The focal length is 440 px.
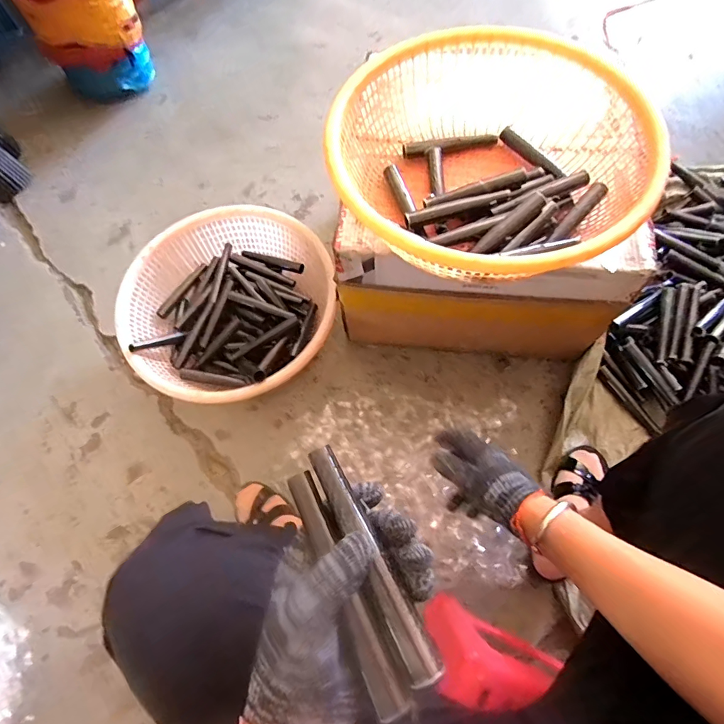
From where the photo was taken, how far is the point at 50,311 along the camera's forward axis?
94.6 centimetres

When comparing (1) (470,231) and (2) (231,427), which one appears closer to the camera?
(1) (470,231)

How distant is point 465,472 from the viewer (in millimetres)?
464

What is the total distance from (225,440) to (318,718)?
2.097 ft

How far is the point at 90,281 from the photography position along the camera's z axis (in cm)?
96.9

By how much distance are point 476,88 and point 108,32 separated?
3.036 feet

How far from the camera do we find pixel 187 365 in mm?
852

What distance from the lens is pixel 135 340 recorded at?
31.37 inches

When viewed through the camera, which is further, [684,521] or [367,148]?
[367,148]

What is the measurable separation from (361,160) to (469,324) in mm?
353

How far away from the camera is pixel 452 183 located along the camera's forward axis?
0.661 metres

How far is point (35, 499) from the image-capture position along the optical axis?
80.2cm

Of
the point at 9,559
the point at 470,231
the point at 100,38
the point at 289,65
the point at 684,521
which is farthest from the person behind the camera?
the point at 289,65

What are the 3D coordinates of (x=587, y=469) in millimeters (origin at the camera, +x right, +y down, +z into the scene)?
(383, 182, 737)

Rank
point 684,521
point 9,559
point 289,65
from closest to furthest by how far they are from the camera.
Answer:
point 684,521 → point 9,559 → point 289,65

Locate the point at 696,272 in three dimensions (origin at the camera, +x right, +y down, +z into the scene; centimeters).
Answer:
(64.8, -17.4, 84.5)

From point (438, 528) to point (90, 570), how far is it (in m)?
0.604

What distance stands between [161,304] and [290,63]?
0.807 metres

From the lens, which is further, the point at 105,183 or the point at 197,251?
the point at 105,183

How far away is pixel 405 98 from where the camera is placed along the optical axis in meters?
0.653

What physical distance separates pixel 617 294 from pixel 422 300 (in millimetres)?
304

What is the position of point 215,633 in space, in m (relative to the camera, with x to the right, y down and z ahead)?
(-0.103, 0.192, 0.308)

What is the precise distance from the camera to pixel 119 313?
0.808 metres
